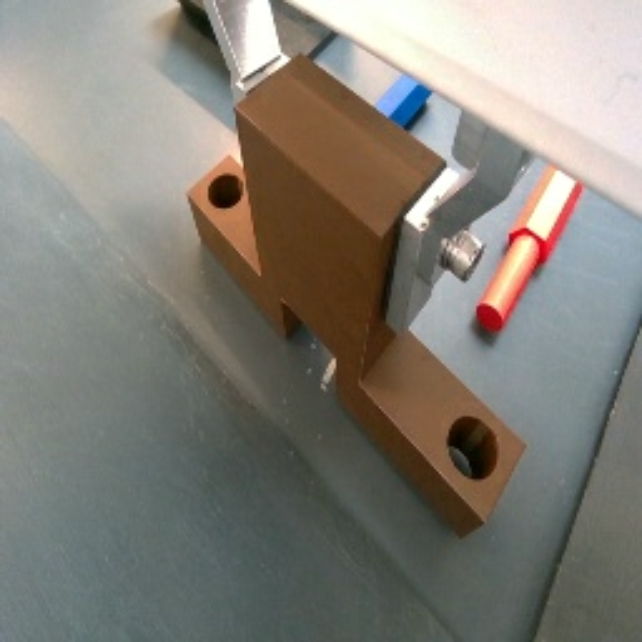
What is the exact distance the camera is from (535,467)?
18.5 centimetres

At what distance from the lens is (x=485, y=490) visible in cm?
14.5

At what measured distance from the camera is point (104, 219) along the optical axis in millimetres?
239

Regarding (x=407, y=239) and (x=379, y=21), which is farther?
(x=407, y=239)

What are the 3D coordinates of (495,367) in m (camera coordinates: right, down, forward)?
(0.095, 0.018, 0.204)

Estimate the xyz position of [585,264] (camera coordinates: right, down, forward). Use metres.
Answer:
(0.160, -0.025, 0.228)

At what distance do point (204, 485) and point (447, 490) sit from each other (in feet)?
0.299

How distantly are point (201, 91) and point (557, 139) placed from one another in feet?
0.886

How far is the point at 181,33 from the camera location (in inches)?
12.13

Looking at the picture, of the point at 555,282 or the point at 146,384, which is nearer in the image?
the point at 146,384

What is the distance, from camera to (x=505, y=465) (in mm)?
149

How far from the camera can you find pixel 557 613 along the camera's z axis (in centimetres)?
15.2

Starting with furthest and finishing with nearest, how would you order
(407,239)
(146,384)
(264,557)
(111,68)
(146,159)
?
(111,68)
(146,159)
(146,384)
(264,557)
(407,239)

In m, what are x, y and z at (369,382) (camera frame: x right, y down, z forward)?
(0.023, 0.019, 0.162)

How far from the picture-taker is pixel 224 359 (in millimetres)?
205

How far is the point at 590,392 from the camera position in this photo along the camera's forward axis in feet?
0.651

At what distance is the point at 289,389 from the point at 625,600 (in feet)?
0.484

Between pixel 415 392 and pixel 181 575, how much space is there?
0.325 ft

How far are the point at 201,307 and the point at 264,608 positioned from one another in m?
0.131

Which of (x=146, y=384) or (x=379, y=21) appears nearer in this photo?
(x=379, y=21)

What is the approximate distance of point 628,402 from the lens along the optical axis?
0.184 m

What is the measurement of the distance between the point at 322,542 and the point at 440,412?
60mm

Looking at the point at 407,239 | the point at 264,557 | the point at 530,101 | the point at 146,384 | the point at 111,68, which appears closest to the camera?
the point at 530,101
